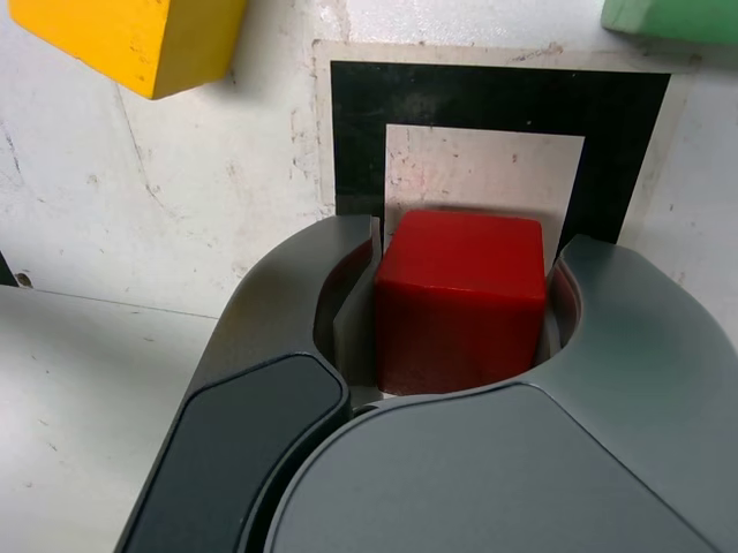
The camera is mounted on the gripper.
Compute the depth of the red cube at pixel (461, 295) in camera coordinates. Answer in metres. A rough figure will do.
0.11 metres
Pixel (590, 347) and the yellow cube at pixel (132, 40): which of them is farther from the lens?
the yellow cube at pixel (132, 40)
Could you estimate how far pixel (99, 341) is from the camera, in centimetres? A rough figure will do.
24 centimetres
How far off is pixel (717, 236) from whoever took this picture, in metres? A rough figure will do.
0.14 metres
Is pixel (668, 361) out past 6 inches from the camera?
no
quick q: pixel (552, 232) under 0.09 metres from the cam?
no
